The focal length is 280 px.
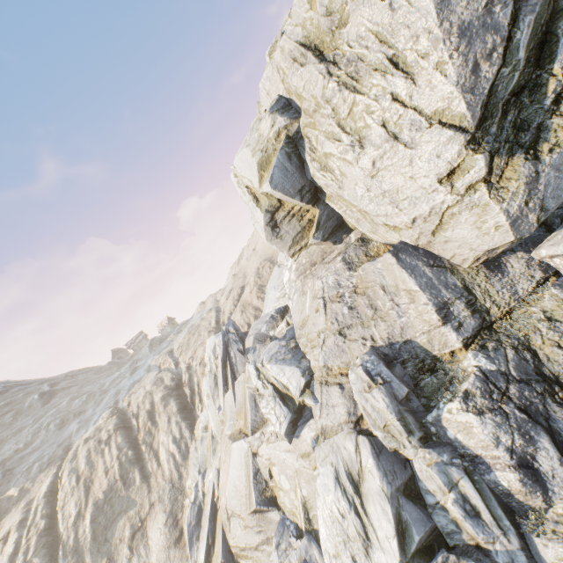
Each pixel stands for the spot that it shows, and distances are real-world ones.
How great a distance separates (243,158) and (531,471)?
66.9 ft

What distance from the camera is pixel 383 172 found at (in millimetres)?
12250

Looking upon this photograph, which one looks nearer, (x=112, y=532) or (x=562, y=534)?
(x=562, y=534)

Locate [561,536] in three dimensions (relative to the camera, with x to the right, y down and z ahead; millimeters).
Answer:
(8064, 7329, 8102)

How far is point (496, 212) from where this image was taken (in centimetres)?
1001

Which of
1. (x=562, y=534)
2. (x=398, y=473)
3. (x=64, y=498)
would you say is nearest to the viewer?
(x=562, y=534)

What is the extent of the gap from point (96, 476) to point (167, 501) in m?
11.9

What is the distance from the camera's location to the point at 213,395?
24.5 meters

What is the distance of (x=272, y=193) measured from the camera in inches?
671

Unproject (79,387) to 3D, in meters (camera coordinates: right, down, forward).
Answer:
(-52.53, 27.58, 73.25)

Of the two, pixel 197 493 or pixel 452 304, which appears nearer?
pixel 452 304

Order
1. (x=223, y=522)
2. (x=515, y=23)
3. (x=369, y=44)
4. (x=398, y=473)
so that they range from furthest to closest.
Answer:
(x=223, y=522) > (x=398, y=473) > (x=369, y=44) > (x=515, y=23)

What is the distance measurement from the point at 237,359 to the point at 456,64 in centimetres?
2124

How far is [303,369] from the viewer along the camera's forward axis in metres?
16.5

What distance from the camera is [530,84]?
9312mm

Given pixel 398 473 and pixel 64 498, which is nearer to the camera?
pixel 398 473

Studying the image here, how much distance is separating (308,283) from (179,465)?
22.4 m

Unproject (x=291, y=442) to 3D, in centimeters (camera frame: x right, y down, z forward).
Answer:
(59, 948, 1653)

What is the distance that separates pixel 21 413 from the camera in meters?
67.8

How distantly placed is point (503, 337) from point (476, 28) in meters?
10.6

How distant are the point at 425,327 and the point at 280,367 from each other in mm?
8777

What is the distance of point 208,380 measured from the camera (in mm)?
25438

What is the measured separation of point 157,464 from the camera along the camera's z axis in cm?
2814
